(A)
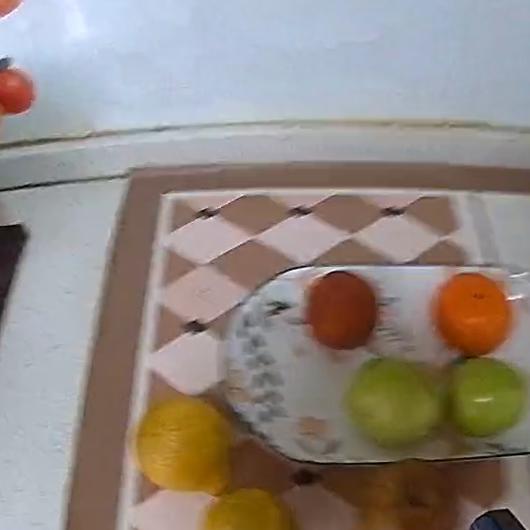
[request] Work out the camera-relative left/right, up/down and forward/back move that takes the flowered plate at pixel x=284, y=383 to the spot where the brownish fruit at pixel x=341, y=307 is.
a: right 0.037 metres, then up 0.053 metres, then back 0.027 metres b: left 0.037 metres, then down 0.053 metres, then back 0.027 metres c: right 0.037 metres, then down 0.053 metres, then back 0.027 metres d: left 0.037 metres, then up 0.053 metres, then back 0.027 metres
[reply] a: right 0.037 metres, then up 0.053 metres, then back 0.027 metres
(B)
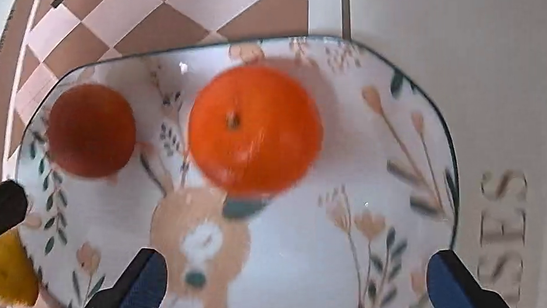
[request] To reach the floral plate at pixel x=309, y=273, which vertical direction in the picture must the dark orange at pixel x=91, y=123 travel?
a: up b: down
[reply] b: down
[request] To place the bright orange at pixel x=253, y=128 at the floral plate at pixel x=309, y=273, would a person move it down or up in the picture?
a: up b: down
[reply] b: down
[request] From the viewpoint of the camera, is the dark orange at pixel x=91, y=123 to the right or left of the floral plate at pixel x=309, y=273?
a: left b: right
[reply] a: left
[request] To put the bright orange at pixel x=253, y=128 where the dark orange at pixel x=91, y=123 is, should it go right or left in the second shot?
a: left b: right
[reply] a: left
